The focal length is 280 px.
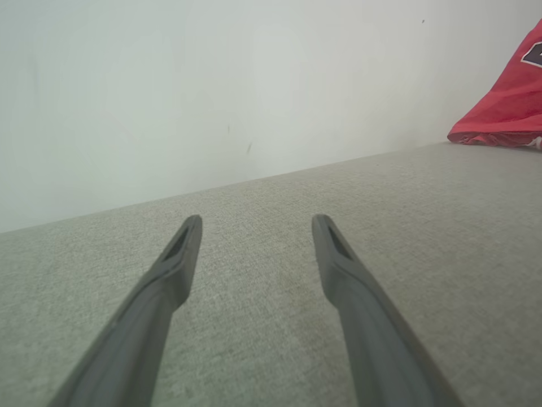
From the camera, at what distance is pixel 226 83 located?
1.407 feet

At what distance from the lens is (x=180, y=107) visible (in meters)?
0.41

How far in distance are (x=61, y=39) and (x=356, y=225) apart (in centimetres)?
40.4

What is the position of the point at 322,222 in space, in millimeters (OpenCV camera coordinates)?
(19, 7, 102)

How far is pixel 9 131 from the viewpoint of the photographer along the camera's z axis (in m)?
0.32

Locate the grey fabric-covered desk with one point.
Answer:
(457, 255)

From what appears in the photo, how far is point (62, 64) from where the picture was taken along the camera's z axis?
320 millimetres

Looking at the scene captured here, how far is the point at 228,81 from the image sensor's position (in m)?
0.43

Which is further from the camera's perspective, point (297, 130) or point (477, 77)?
point (477, 77)

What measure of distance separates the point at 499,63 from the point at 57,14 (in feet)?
3.17

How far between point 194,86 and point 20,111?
0.738 ft

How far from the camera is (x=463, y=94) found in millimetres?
716

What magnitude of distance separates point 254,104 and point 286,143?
96 millimetres

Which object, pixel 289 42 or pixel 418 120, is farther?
pixel 418 120

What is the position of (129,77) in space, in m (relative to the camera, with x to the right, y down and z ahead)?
(-0.191, -0.171, 0.362)

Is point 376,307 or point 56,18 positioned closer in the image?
point 376,307

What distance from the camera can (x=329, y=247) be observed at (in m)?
0.09

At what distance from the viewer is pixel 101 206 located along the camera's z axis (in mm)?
399
